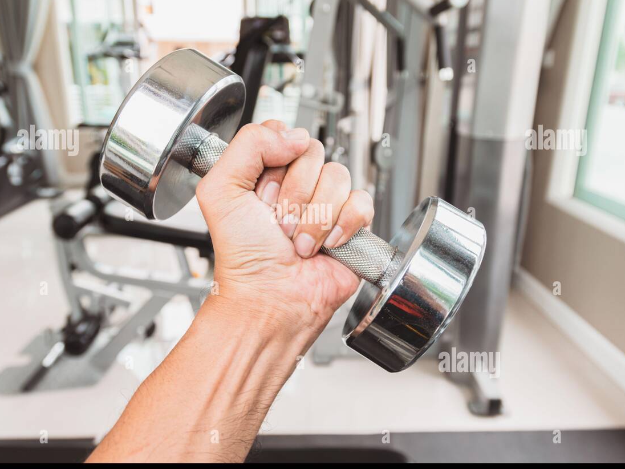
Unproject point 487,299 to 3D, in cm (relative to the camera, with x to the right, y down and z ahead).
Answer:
(71, 26, 200)

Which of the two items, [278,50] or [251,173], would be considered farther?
[278,50]

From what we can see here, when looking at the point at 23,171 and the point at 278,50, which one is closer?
the point at 278,50

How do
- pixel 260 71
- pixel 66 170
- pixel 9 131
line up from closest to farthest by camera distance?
pixel 260 71, pixel 9 131, pixel 66 170

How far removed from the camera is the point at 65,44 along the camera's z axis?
17.6ft

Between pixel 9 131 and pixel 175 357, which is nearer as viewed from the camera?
pixel 175 357

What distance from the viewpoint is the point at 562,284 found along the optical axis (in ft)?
8.65

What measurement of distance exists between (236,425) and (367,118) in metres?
3.68

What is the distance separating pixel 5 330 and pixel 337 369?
68.4 inches

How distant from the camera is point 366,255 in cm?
68

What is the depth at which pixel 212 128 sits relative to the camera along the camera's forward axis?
2.59ft

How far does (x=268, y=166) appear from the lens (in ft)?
2.20

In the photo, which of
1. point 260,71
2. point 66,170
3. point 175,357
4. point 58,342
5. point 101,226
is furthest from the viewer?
point 66,170

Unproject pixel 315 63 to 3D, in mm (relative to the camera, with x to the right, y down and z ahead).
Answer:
(9, -631, 1813)

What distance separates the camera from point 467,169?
1.99 meters

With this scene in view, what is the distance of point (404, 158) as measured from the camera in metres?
2.56

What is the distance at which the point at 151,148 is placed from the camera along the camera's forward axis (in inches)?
26.0

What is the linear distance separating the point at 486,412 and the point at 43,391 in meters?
1.83

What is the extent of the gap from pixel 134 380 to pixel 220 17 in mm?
4484

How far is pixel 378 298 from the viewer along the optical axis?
64cm

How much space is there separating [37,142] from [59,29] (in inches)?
50.9

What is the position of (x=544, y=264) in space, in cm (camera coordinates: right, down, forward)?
(134, 17, 283)
